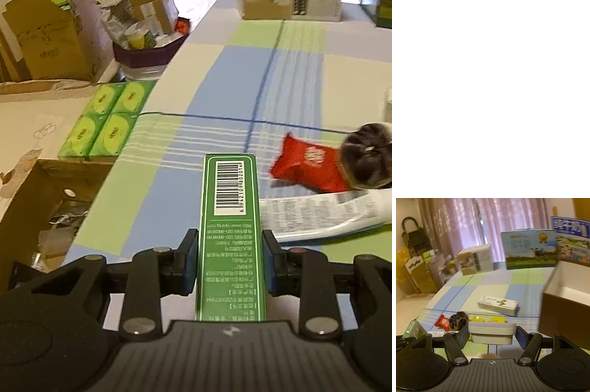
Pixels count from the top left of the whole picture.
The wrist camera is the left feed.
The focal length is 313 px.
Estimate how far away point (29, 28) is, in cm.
83.2
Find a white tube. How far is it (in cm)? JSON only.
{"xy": [331, 218], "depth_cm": 22.1}
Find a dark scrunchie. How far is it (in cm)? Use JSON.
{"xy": [372, 157], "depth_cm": 23.9}
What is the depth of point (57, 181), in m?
0.549
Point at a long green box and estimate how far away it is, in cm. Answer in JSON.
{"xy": [230, 224], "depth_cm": 14.9}
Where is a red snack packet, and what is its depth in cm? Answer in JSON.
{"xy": [304, 167], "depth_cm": 25.0}
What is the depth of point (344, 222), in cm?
21.4
